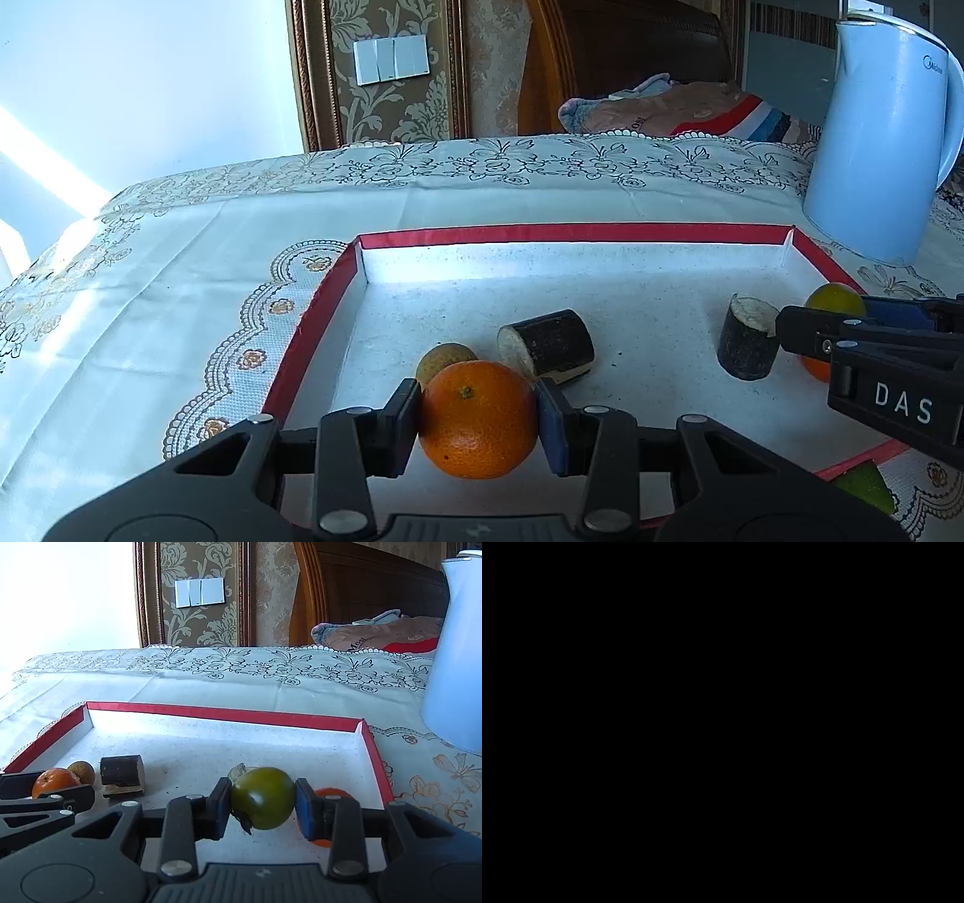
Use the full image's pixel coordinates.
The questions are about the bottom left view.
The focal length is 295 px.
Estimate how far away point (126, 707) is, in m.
0.30
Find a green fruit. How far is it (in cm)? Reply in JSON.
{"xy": [262, 798], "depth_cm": 12.6}
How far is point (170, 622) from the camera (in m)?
0.87
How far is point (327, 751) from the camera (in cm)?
28.0
